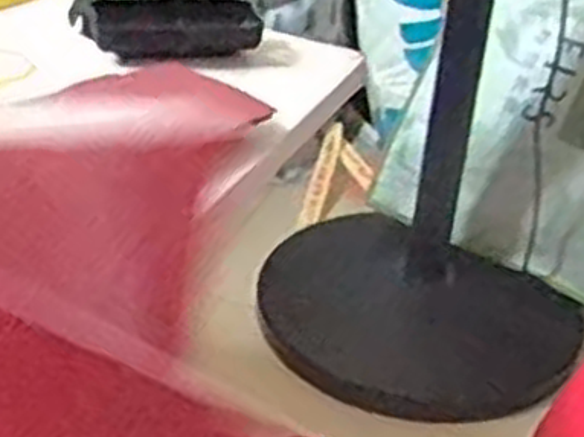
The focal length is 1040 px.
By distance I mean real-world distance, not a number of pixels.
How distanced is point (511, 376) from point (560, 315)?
0.130 metres

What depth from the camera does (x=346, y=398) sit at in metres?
1.252

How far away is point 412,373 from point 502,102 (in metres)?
0.369

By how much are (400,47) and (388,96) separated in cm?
9.0

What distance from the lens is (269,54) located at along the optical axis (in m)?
0.716

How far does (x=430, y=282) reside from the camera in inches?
51.31

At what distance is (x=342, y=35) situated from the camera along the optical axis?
1.598 metres

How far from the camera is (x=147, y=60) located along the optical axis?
683 millimetres

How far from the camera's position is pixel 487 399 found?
1.232m

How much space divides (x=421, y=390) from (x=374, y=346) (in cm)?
7.8

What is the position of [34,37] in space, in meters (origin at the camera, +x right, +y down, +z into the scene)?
(-0.166, -0.117, 0.684)

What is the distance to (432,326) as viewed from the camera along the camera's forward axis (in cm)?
126.9

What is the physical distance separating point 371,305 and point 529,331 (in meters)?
0.199

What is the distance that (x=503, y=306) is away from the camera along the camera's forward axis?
4.272 ft

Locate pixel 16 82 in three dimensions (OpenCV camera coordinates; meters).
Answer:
(-0.166, -0.081, 0.637)

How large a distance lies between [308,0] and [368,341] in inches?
21.66

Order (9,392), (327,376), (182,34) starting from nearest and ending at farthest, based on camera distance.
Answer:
(9,392)
(182,34)
(327,376)

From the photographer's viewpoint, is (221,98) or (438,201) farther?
(438,201)

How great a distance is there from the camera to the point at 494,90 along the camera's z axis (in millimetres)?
1367

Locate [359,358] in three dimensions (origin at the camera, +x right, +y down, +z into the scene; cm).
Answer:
(8.1, 17.0, 125.4)

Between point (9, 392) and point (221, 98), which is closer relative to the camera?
point (9, 392)

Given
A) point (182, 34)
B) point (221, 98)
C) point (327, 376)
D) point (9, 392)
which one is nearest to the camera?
point (9, 392)
